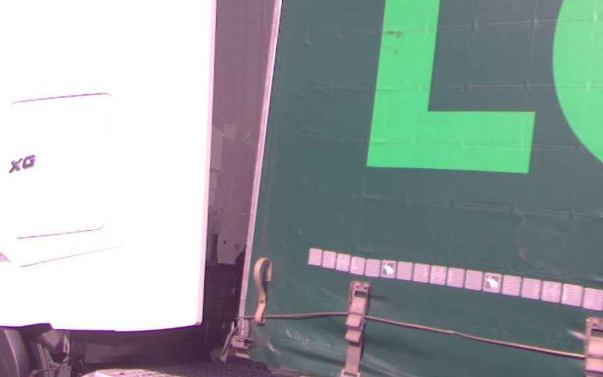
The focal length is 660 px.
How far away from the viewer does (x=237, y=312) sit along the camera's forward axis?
2547mm

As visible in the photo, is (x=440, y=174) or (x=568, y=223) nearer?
(x=568, y=223)

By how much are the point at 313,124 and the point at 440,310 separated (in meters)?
0.72

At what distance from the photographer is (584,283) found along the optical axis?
167cm

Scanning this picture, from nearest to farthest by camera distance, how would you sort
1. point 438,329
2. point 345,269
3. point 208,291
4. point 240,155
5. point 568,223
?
point 568,223
point 438,329
point 345,269
point 208,291
point 240,155

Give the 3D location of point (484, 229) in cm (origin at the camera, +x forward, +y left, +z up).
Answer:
(188, -52, -11)

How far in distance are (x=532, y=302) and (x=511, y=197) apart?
0.94ft

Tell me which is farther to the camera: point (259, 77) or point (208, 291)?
point (259, 77)

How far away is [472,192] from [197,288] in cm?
107

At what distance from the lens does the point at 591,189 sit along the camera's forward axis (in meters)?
1.69

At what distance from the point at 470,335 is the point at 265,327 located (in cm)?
73

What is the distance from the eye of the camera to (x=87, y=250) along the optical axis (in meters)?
2.77

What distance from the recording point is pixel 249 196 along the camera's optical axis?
3.18m

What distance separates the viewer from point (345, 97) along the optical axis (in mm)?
2168

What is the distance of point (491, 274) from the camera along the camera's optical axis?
1.84 m

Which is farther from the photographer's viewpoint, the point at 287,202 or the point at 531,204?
the point at 287,202

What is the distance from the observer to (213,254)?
2.39 m

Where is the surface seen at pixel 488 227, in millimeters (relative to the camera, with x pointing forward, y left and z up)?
(1874, -535, -106)

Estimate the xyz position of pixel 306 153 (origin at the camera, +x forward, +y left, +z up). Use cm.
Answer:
(220, -2, 11)

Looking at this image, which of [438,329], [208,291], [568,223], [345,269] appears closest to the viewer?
[568,223]

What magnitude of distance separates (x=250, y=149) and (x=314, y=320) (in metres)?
1.31

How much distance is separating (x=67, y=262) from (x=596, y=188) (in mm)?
2116

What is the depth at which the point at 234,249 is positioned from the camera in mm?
3089
